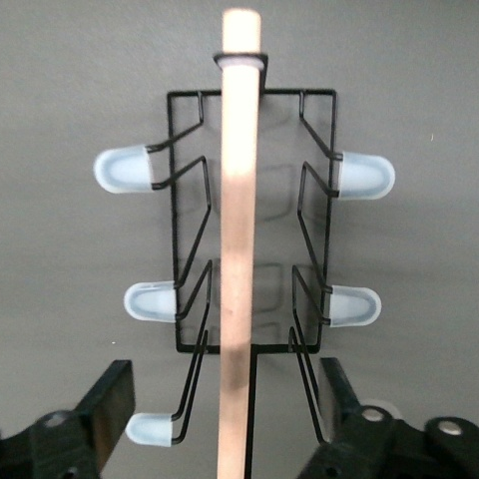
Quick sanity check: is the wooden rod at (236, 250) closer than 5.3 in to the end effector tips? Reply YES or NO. YES
